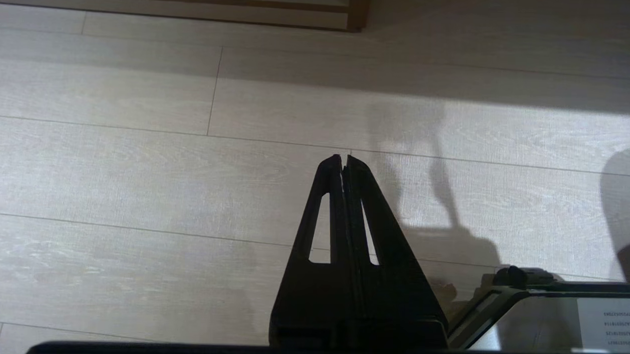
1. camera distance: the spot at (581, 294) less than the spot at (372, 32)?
Yes.
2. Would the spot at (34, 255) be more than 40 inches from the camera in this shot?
No.
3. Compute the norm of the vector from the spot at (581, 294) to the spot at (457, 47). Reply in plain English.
approx 19.8 inches
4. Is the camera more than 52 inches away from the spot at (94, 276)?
No.
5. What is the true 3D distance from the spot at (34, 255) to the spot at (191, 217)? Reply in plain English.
Close to 12.3 inches.
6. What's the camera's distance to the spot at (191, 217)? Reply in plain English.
Roughly 24.6 inches from the viewpoint.
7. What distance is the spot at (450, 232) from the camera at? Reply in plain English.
Depth: 24.0 inches.
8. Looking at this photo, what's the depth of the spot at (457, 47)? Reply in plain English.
26.2 inches, roughly.
